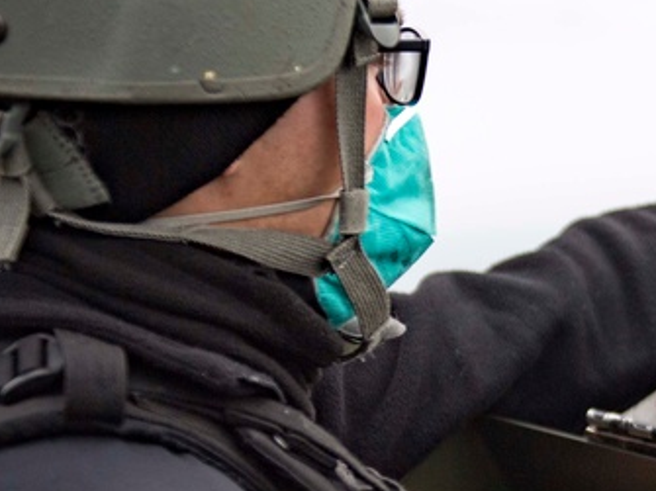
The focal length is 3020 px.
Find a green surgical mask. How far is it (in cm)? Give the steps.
Location: (390, 210)
Edges: (351, 327), (420, 110)
Size in the image = sqrt((420 - 351)^2 + (327 - 110)^2) = 228 px
Actual size ≈ 11.2 cm
Distance from the camera = focal length * actual size / size in the image = 3020 * 11.2 / 228 = 148.4 cm
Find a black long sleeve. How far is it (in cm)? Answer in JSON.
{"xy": [606, 308], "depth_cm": 182.4}
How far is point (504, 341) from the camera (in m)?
1.78
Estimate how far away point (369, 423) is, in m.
1.74
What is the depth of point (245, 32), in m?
1.32
